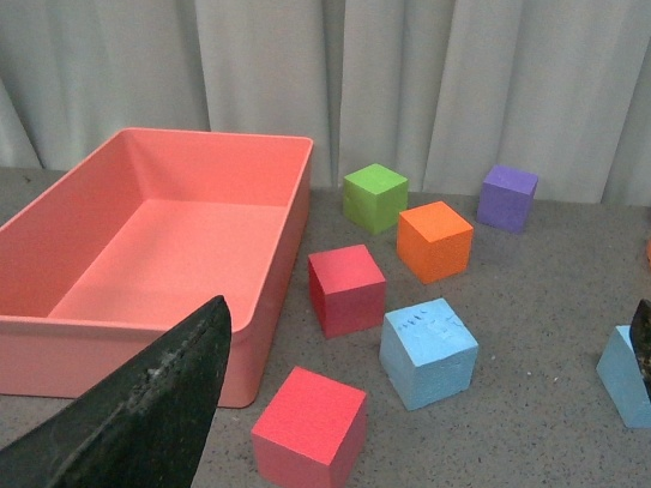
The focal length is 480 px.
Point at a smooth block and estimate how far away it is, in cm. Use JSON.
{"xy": [307, 435], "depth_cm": 31.5}
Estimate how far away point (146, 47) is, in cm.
60.5
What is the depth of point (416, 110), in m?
0.659
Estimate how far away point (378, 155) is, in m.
0.679
